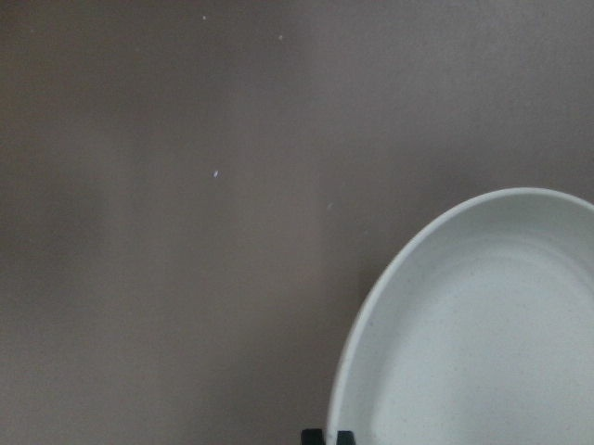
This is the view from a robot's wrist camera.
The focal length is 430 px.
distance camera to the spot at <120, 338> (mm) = 193
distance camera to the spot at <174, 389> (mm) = 195
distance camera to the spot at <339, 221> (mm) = 215
